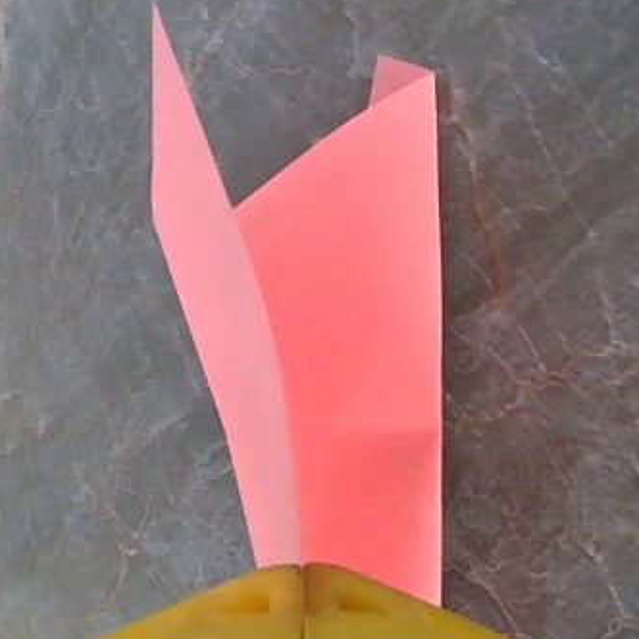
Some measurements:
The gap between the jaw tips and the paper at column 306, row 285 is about 8 centimeters.
